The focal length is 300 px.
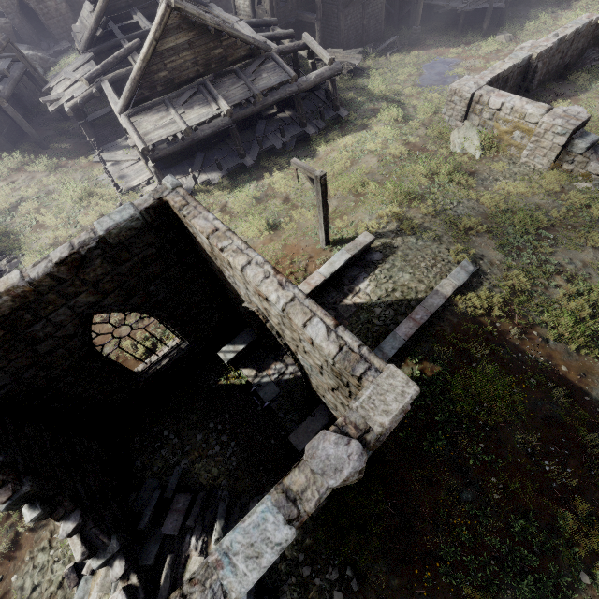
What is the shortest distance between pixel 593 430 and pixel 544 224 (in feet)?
25.3

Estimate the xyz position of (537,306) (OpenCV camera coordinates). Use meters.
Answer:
(7.01, 0.21, 8.82)

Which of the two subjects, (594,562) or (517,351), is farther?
(517,351)

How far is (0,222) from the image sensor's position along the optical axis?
49.1 ft

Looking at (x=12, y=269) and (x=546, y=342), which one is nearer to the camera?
(x=546, y=342)

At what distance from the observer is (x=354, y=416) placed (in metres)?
3.38

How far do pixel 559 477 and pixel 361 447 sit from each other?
6096 millimetres

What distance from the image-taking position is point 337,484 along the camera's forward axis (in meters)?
3.03

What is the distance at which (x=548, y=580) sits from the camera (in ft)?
17.6

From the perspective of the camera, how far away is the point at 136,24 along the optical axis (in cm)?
2080

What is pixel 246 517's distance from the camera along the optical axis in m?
3.02

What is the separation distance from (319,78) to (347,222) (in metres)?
9.58

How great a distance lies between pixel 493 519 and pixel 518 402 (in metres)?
2.54

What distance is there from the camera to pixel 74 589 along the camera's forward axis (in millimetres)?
6867

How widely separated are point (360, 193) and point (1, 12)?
48.9 m

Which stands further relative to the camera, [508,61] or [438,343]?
[508,61]

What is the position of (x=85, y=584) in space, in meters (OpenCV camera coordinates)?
(-4.76, 6.34, 6.66)

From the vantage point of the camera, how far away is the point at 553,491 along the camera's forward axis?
20.1 ft

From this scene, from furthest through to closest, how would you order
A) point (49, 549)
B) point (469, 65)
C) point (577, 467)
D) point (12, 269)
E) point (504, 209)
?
point (469, 65)
point (12, 269)
point (504, 209)
point (49, 549)
point (577, 467)

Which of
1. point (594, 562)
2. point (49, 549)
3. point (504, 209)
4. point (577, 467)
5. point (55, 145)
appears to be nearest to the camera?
point (594, 562)

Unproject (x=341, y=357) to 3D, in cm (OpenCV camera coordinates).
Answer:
(52, 72, 376)

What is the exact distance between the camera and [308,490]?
3070 mm

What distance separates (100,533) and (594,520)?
976 centimetres
